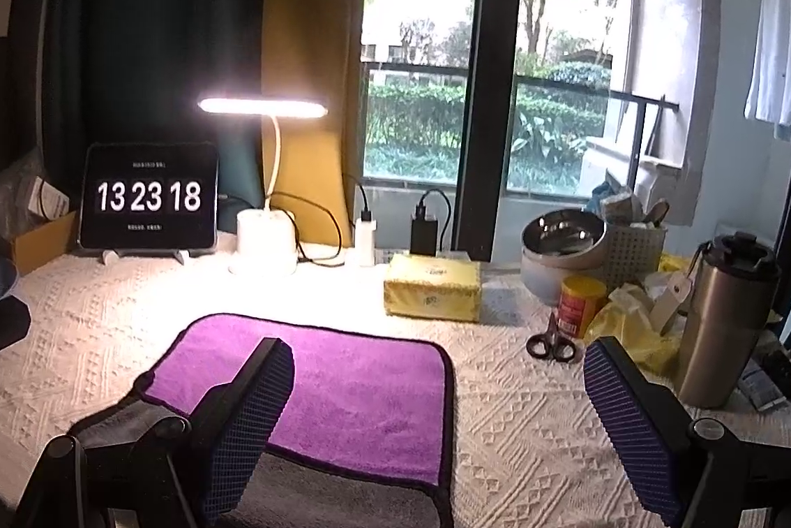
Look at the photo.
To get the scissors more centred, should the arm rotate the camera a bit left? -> no
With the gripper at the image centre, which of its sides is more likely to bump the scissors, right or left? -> right
